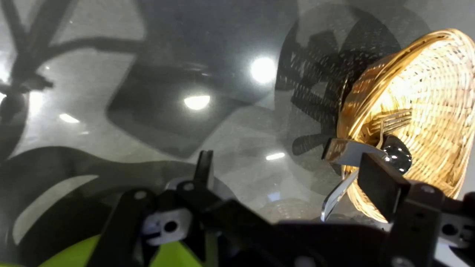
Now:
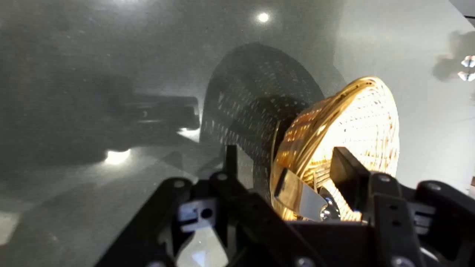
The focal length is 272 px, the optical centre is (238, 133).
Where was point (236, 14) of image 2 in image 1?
out of view
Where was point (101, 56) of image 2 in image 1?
[201, 34]
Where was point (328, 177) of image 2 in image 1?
[399, 126]
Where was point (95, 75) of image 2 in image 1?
[198, 49]
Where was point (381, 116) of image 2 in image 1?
[462, 65]
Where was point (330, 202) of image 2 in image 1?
[399, 149]
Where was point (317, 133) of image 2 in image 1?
[378, 87]
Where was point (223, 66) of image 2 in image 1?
[295, 29]
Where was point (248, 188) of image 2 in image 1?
[317, 134]
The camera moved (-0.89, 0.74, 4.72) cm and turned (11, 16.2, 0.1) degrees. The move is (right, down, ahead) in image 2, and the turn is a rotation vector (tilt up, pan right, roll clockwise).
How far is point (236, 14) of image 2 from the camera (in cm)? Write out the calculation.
Match in image 1: out of view, so can't triangulate
Estimated depth: about 19.8 cm
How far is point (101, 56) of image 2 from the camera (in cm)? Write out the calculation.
Match in image 1: (201, 34)
Lens distortion: small
With the camera's turn undone = (201, 34) rotated by (-11, -16.2, -0.1) degrees = (121, 85)
Shift in y = 85 - 56 = 29 px
Pixels from centre = 85 - 133 = -48 px
Depth = (focal length * move down - pixels from centre * move ahead) / shift = (272 * 0.74 - (-48) * 4.72) / 29 = (201.28 - (-226.56)) / 29 = 427.84 / 29 = 14.8 cm
